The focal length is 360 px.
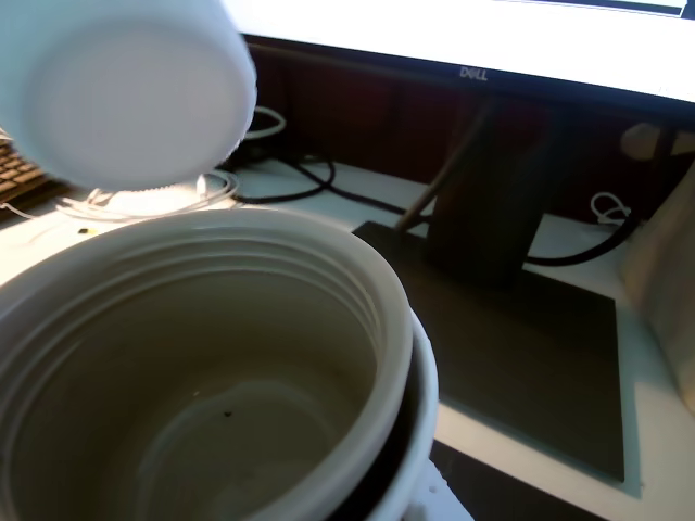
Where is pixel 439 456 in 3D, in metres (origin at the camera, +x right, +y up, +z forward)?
(0.043, -0.092, 0.176)

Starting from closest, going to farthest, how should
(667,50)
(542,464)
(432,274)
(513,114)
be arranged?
(667,50) → (542,464) → (513,114) → (432,274)

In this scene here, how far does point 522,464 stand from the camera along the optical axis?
17.6cm

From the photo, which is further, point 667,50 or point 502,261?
point 502,261

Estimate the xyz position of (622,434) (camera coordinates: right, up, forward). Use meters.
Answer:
(0.147, -0.089, 0.191)

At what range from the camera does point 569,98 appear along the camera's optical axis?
0.16 m

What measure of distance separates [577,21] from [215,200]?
0.35m

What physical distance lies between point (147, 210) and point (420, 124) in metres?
0.35

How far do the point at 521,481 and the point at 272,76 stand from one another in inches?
23.03

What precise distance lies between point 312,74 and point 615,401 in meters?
0.52

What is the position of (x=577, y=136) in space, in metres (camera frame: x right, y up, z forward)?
(0.145, 0.086, 0.228)

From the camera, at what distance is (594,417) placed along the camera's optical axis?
19.9 centimetres

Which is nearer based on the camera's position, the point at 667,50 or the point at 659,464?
the point at 667,50

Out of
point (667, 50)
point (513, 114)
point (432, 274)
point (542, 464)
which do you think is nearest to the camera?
point (667, 50)

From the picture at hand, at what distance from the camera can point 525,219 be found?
0.875 feet

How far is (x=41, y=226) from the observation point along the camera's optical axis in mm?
314

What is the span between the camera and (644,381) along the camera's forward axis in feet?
0.76

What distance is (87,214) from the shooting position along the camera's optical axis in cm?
33.7

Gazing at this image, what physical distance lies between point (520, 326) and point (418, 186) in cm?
29.8

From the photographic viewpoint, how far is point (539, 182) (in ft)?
0.82

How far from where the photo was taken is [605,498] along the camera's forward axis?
0.16m

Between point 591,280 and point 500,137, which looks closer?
point 500,137

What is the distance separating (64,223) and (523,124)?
387 millimetres
